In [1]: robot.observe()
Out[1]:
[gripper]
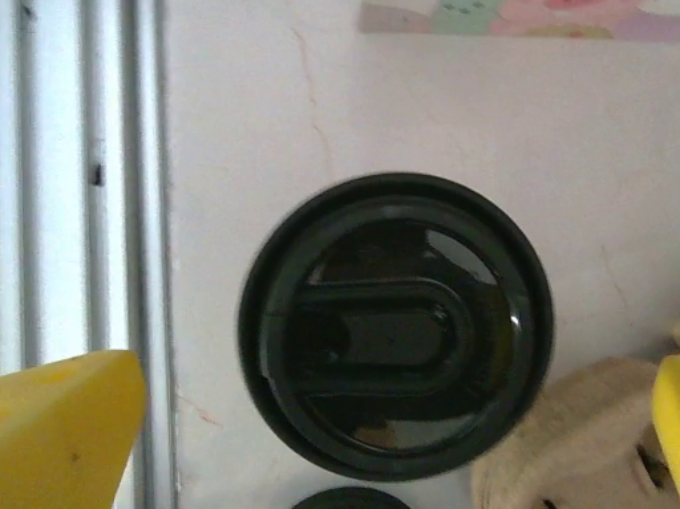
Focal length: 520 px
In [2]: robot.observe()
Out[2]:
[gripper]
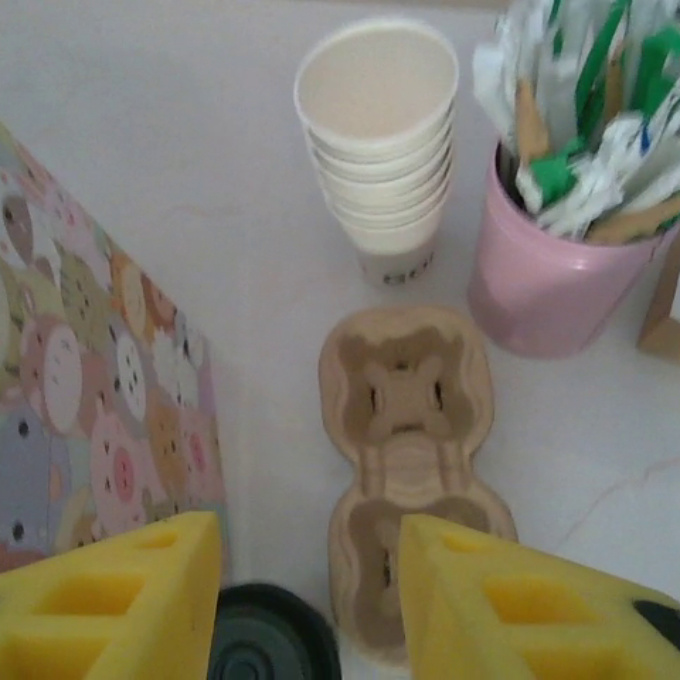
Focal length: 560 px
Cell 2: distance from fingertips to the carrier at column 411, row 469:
245 millimeters.
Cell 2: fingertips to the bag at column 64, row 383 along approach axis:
132 millimeters.
